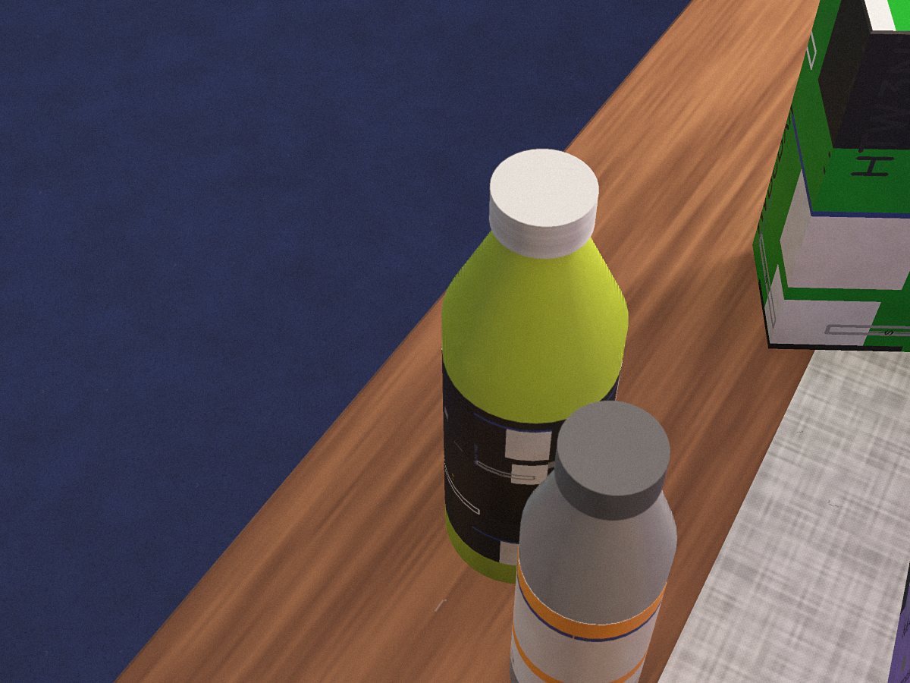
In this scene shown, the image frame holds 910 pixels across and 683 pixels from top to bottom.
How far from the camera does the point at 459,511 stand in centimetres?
44.9

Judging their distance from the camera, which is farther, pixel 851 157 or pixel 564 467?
pixel 851 157

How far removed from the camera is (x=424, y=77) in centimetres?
168.0

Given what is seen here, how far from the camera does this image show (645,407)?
518mm

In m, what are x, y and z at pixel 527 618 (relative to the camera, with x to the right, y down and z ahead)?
(0.023, 0.086, 0.386)

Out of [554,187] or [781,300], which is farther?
[781,300]

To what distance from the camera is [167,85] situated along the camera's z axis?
1.671m

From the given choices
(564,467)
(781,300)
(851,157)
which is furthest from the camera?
(781,300)

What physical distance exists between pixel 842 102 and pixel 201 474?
3.213 feet

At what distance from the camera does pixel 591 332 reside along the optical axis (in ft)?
1.197

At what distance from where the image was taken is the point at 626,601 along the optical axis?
35.3cm

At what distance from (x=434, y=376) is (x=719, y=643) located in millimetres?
161

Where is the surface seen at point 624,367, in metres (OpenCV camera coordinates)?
(0.073, 0.011, 0.530)

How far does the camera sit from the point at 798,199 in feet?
1.601

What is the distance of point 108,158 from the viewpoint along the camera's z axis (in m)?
1.585

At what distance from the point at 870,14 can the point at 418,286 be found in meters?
1.063

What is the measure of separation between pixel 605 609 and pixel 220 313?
1.123m

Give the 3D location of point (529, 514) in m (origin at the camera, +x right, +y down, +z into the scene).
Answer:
(0.022, 0.050, 0.361)

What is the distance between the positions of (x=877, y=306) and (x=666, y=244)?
10.4 cm

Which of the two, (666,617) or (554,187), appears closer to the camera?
(554,187)

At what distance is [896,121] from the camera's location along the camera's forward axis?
1.410ft

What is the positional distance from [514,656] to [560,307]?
0.135 meters

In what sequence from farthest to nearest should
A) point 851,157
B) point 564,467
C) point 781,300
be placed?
1. point 781,300
2. point 851,157
3. point 564,467
